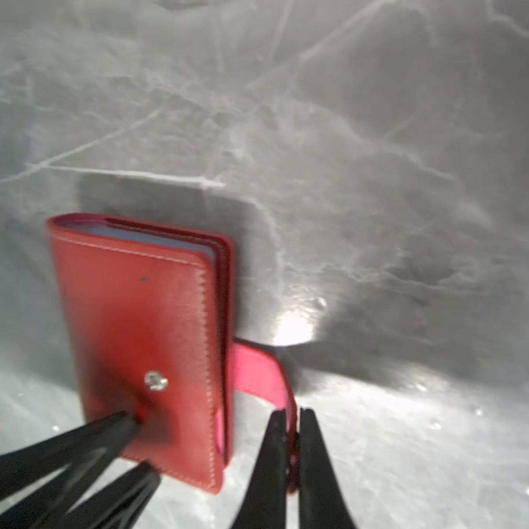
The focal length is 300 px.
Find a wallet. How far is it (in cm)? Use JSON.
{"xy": [146, 280], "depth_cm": 10.0}
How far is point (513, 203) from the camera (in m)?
0.081
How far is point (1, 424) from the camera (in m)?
0.202
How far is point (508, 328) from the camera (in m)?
0.089
